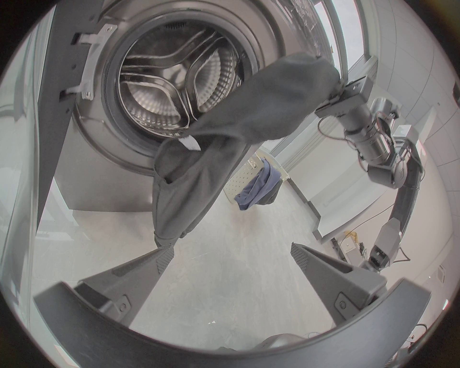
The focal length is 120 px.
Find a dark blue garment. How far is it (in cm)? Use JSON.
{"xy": [262, 183], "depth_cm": 61.9}
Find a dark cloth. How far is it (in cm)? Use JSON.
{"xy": [269, 198], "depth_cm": 82.9}
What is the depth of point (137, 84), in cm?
30.3
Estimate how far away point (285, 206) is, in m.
1.42
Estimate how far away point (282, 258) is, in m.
0.77
